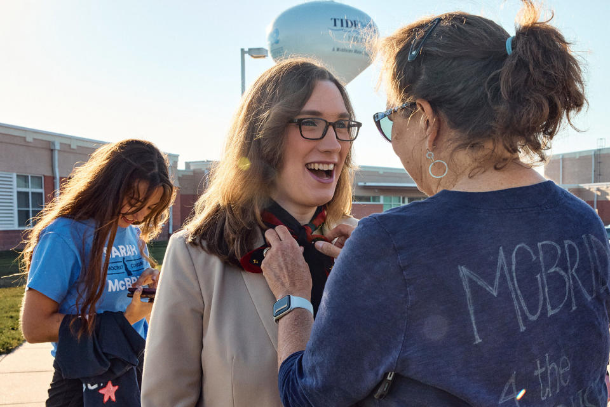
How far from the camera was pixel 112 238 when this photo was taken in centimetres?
275

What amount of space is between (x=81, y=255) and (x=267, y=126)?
4.42ft

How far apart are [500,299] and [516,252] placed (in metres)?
0.13

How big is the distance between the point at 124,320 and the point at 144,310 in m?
0.19

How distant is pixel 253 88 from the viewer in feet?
7.34

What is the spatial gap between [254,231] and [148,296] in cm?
106

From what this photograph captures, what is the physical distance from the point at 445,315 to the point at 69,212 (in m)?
2.35

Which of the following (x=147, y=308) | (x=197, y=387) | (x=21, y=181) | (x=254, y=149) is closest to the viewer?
(x=197, y=387)

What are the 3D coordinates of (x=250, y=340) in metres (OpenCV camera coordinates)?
(-0.21, 0.53, 1.79)

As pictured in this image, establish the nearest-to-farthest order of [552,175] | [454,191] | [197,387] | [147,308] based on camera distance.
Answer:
[454,191], [197,387], [147,308], [552,175]

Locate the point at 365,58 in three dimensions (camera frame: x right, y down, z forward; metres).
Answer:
(2.71, -6.56, 21.08)

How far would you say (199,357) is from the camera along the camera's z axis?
1841 millimetres

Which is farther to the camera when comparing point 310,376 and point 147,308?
point 147,308

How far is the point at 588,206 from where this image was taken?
1.38m

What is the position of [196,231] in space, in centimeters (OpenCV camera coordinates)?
(-49, 12, 208)

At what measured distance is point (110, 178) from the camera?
2807 millimetres

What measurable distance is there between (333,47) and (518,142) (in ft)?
66.6

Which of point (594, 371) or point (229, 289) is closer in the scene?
point (594, 371)

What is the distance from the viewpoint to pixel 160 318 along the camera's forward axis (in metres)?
1.84

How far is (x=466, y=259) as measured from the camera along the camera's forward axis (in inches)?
44.8

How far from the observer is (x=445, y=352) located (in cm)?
113

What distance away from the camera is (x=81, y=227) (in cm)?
266

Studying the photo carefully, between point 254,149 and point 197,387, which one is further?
point 254,149
